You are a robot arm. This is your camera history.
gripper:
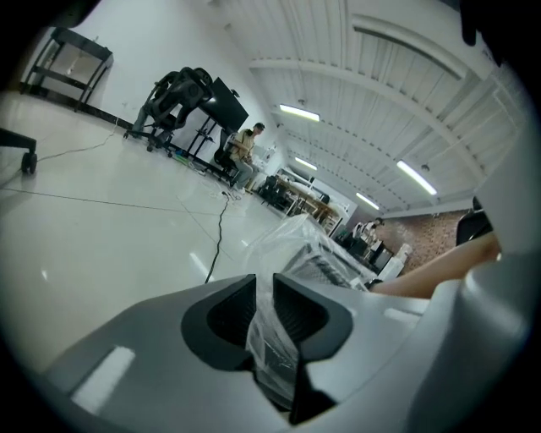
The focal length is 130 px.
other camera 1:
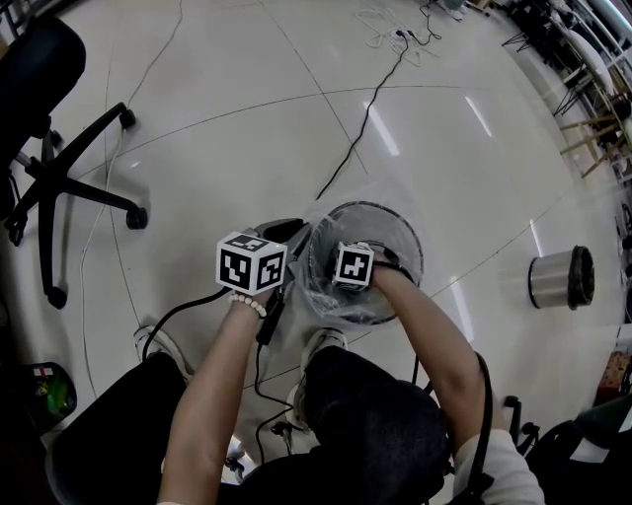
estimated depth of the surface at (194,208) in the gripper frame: 2.1 ft.
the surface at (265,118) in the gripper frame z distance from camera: 11.9 ft.
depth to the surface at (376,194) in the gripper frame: 13.6 ft.
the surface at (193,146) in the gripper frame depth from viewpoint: 7.8 ft.
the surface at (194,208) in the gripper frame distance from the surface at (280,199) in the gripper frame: 13.8 ft.
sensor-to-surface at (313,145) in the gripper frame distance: 14.1 ft.
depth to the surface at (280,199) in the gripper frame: 15.6 ft.
